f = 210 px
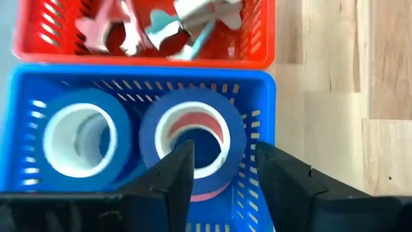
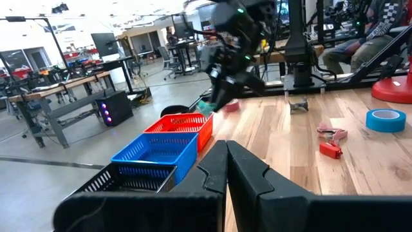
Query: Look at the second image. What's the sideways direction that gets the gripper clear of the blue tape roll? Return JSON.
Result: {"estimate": "left"}
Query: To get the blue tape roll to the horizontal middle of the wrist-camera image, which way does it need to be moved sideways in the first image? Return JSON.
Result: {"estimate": "right"}
